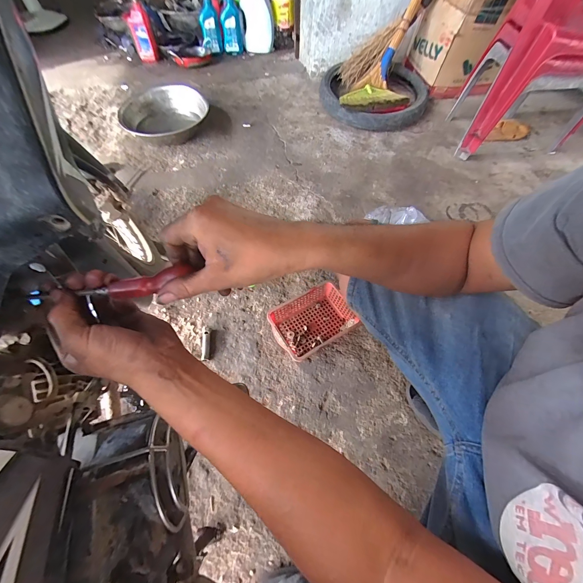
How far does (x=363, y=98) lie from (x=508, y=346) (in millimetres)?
1281

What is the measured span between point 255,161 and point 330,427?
3.380ft

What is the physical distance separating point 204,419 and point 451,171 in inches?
51.14

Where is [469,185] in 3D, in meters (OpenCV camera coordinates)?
(0.707, -0.420, 1.085)

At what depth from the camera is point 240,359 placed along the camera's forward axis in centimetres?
76.0

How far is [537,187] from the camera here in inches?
42.63

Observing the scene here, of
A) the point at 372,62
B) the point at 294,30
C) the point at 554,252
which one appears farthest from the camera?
the point at 294,30

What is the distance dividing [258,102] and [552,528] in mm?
1581

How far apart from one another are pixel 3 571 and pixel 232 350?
0.58 m

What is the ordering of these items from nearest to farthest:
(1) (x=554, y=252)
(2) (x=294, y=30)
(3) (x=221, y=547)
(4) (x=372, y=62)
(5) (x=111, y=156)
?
(1) (x=554, y=252)
(3) (x=221, y=547)
(5) (x=111, y=156)
(4) (x=372, y=62)
(2) (x=294, y=30)

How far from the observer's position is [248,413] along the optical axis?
0.907ft

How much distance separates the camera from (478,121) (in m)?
1.02

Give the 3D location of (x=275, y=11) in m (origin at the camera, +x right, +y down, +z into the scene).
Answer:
(-0.086, -1.484, 1.442)

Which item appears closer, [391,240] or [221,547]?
[391,240]

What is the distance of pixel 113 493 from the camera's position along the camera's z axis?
299 mm

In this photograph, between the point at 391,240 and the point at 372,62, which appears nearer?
the point at 391,240

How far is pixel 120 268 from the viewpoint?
0.47 m

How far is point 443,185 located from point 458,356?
95.1cm

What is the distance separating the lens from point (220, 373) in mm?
745

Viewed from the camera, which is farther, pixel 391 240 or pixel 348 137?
pixel 348 137

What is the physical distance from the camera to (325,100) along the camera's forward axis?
4.063ft

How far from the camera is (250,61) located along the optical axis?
4.919ft

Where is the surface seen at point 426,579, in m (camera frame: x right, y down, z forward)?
(0.099, 0.210, 0.200)
